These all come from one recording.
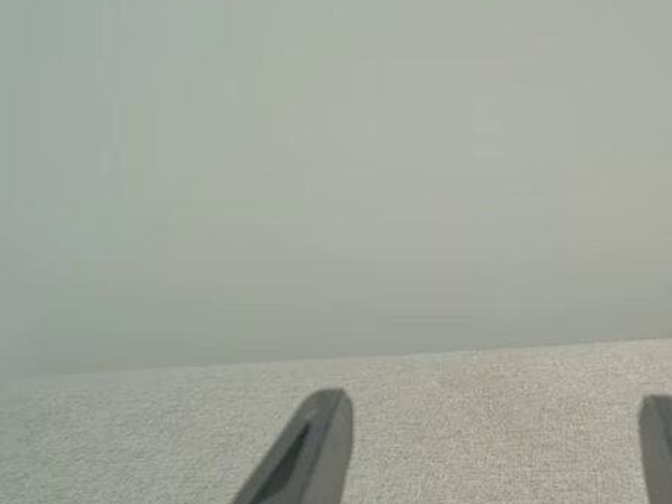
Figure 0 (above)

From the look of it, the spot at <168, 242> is 76.6 centimeters from the camera.
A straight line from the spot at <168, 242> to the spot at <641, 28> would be 48.1 centimeters long.
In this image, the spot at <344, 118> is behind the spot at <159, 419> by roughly 20.8 centimeters.
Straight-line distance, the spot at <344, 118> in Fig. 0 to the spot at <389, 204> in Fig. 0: 8.4 centimeters.
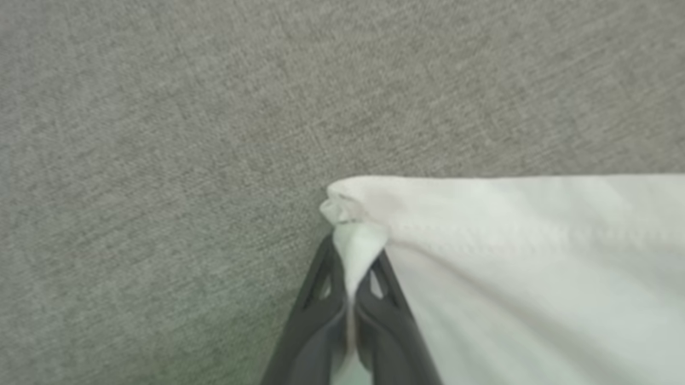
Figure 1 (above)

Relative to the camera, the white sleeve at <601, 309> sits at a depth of 9.2 centimeters.
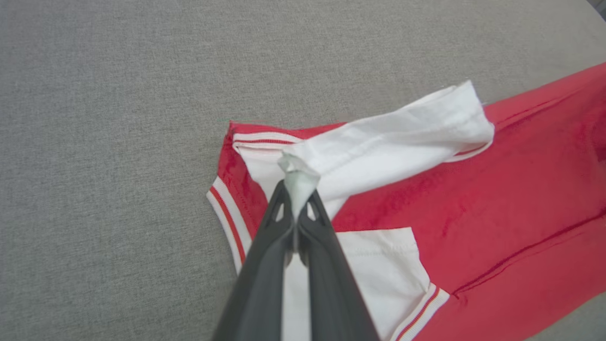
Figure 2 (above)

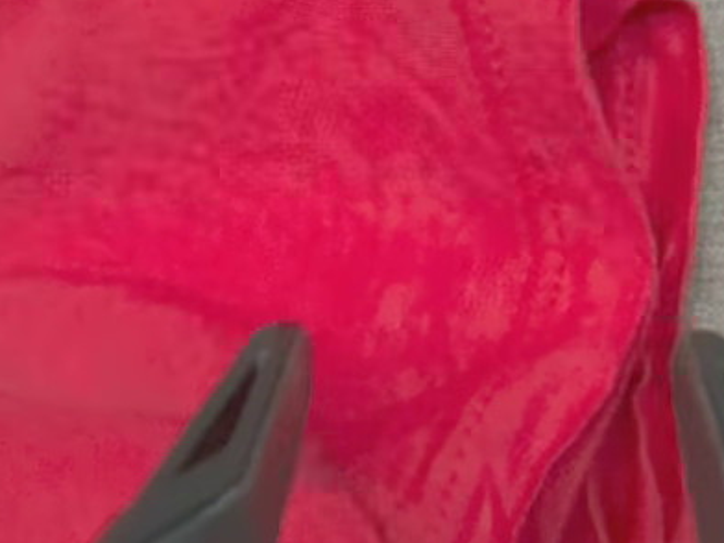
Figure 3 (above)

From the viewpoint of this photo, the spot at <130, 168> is 15.7 centimeters away.
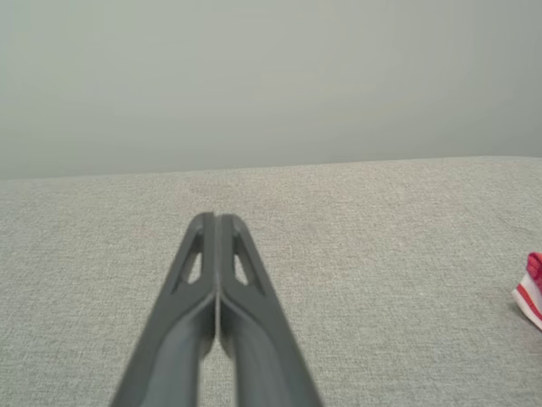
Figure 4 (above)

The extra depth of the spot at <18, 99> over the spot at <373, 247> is 29.9 centimeters.
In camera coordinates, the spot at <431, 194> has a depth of 41.9 centimeters.
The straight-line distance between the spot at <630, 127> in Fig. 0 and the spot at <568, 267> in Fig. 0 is 13.4 centimeters.
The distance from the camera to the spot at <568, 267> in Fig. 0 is 63.9 centimeters.
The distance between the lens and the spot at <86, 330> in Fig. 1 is 9.7 centimeters.
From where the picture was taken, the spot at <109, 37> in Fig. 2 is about 21.4 centimeters away.
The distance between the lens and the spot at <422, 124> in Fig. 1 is 10.2 centimeters.
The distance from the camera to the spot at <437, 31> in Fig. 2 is 31.1 centimeters.
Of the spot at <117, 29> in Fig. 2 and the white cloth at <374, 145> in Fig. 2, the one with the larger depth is the spot at <117, 29> in Fig. 2.
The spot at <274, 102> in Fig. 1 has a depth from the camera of 10.3 centimeters.
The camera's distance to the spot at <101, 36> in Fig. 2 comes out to 21.3 centimeters.
